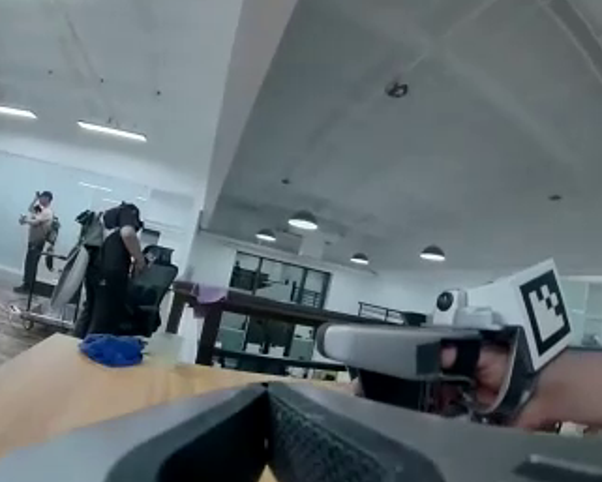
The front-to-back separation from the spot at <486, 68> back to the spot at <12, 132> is 4.4 feet.
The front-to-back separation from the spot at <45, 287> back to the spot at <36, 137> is 7.0 feet.
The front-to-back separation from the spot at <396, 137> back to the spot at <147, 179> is 3.4 feet.
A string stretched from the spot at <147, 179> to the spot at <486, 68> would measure 18.9 feet.
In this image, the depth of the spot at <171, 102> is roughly 14.1 feet.
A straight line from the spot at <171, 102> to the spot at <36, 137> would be 10.5 feet long.
